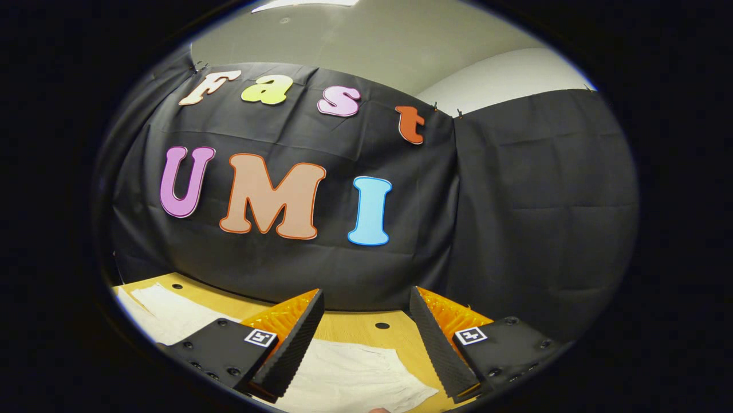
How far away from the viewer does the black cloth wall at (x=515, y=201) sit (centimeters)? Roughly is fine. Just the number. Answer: 64
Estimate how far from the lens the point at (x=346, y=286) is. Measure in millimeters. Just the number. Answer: 634
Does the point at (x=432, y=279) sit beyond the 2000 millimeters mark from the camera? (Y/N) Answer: N.
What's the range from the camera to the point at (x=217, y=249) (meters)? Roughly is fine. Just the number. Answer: 0.48
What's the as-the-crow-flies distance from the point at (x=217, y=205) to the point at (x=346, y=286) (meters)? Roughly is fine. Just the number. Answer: 0.58
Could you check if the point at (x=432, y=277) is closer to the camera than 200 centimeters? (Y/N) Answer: Y.
